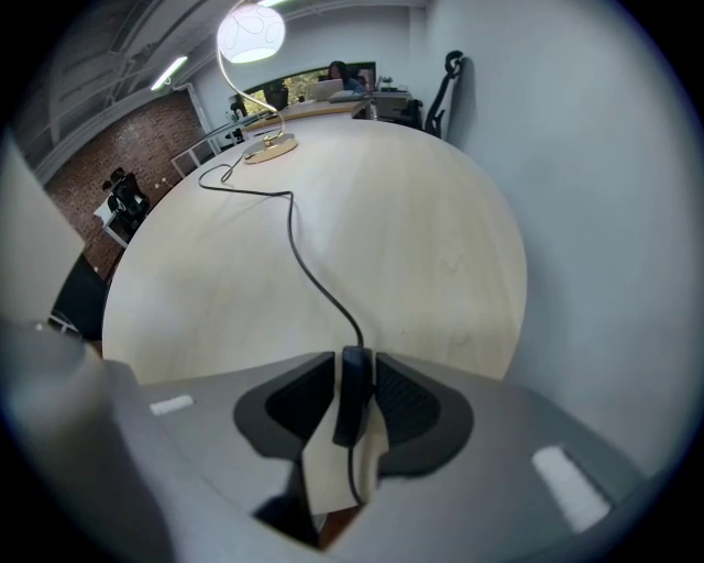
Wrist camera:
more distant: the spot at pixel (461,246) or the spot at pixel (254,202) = spot at pixel (254,202)
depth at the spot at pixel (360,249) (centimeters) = 16.7
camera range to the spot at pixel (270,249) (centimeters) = 17.8
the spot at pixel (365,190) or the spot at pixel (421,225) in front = spot at pixel (421,225)
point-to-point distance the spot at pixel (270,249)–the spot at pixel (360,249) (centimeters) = 10.3
